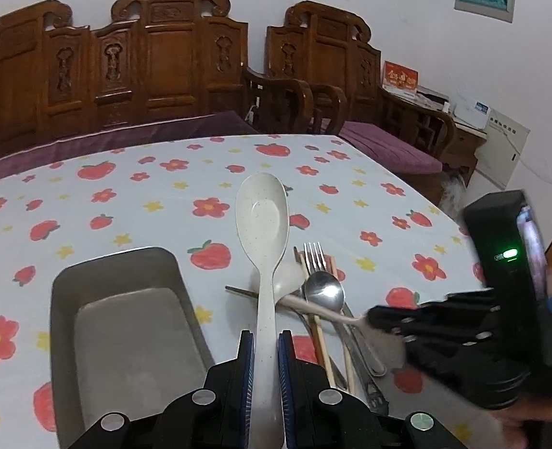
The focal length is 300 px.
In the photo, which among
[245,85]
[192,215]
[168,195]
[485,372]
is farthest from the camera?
[245,85]

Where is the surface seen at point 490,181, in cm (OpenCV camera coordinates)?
(134.1, -32.1, 149.3)

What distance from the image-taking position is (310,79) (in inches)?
54.65

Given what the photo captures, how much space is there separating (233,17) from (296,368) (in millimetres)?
1481

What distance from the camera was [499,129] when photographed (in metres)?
1.36

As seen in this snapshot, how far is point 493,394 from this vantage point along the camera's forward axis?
0.10 metres

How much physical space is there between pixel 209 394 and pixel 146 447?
0.079 feet

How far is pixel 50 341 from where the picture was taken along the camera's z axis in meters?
0.16

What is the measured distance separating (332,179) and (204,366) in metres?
0.44

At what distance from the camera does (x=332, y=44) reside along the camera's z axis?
134.7cm

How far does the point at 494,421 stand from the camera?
0.19 meters

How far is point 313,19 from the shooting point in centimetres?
124.6

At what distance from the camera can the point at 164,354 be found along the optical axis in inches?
8.97

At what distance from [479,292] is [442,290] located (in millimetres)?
175

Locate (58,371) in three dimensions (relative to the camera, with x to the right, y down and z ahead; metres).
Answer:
(-0.162, 0.102, 0.154)

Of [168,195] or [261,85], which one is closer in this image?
[168,195]

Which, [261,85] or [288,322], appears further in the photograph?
[261,85]

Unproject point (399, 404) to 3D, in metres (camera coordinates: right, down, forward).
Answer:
(0.115, 0.159, 0.215)

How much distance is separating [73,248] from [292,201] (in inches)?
13.12

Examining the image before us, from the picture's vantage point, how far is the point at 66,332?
203 millimetres

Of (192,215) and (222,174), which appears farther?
(222,174)

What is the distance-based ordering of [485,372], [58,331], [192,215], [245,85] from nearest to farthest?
1. [485,372]
2. [58,331]
3. [192,215]
4. [245,85]

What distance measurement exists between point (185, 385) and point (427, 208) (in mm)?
541
